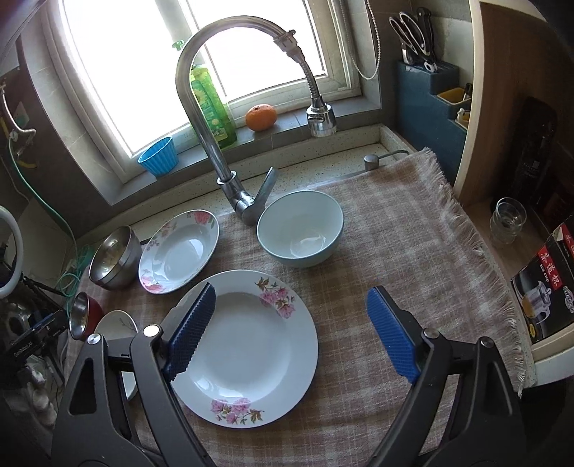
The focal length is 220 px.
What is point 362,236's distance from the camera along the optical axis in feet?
1.003

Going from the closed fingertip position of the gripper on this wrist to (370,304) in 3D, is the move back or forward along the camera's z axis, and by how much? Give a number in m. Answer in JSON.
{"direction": "back", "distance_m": 0.024}

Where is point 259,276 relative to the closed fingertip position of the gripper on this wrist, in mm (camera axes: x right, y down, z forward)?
(-38, 26, 147)

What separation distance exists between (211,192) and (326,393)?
0.496 meters

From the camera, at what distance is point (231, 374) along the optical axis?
0.722ft

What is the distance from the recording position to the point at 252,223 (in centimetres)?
36.0

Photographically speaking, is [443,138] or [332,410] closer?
[332,410]

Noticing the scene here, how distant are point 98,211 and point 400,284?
810 mm

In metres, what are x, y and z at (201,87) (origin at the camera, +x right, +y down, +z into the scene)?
(-0.179, -0.288, 0.365)

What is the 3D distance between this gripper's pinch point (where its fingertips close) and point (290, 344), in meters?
0.130

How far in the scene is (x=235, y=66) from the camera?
1.574 feet

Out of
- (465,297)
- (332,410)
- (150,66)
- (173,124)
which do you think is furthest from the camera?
(173,124)

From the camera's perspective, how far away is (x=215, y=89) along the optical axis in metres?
0.393

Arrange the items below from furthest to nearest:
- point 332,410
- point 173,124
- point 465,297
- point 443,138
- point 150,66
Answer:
point 173,124
point 150,66
point 443,138
point 465,297
point 332,410

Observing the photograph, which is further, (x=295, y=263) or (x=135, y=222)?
(x=135, y=222)

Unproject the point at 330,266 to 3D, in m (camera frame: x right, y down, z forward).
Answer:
(0.057, 0.052, 0.291)

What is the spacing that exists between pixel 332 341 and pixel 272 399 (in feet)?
0.317

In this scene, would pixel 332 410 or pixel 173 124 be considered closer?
pixel 332 410

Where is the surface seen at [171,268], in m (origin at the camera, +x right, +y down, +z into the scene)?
(-0.212, 0.075, 0.358)

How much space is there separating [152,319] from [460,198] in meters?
0.540

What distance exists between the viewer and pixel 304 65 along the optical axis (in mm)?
270

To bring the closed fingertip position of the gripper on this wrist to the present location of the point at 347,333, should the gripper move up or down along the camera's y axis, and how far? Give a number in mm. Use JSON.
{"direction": "down", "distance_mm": 86}

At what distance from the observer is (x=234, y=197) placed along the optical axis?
0.371 m

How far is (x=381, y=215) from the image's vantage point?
12.49 inches

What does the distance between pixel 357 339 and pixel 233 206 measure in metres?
0.284

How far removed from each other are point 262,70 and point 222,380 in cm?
68.8

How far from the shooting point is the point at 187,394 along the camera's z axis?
0.658ft
